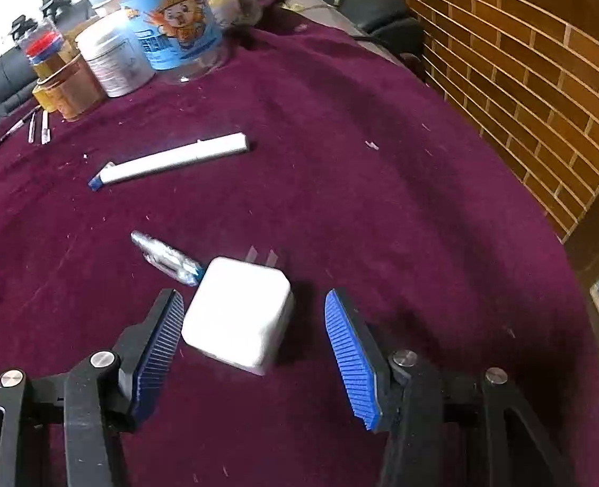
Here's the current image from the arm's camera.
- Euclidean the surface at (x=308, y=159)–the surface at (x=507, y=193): 0.144 m
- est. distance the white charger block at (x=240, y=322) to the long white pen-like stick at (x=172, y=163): 0.161 m
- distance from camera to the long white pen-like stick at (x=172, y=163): 0.250 m
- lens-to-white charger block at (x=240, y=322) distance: 0.156 m
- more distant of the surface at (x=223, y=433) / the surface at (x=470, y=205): the surface at (x=470, y=205)
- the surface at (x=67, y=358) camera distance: 0.178 m
